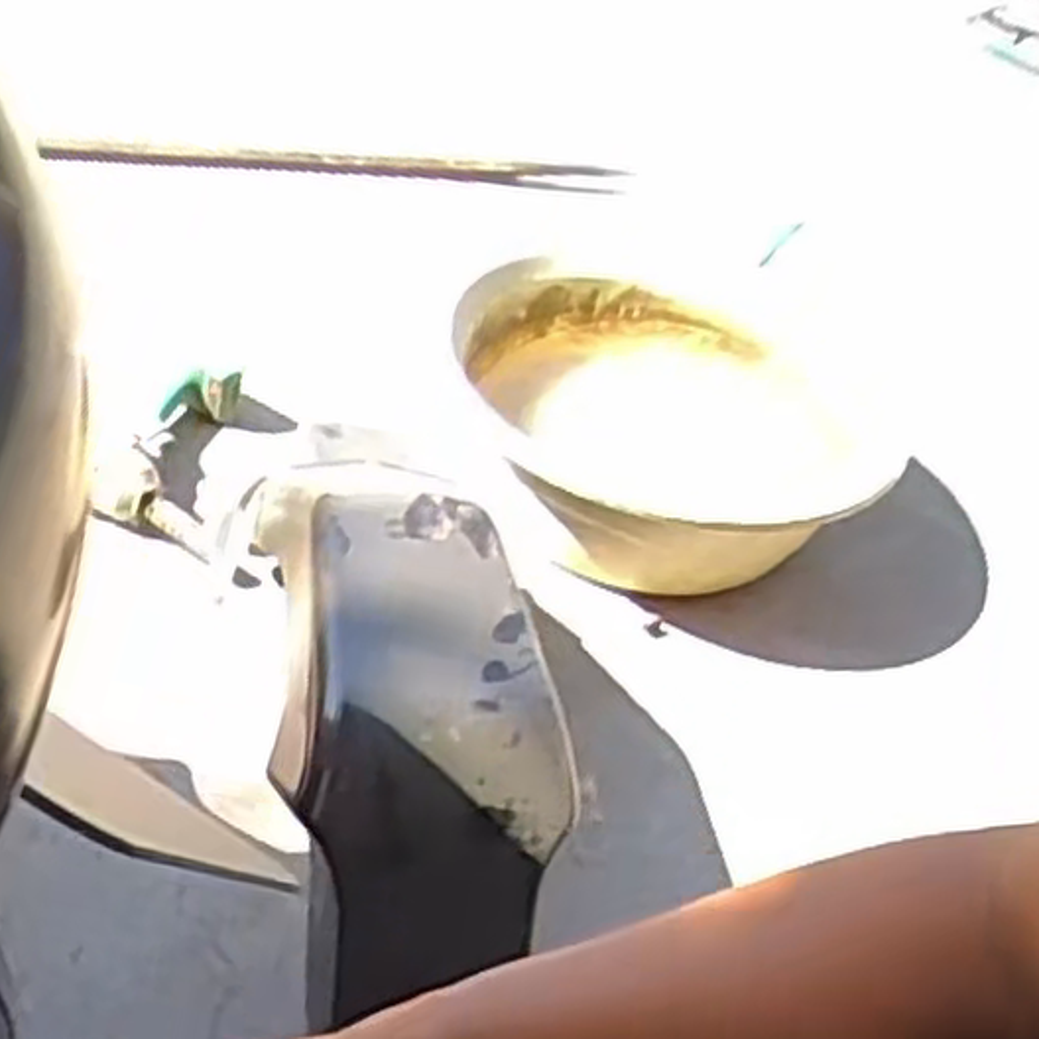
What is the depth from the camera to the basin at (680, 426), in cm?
114.0
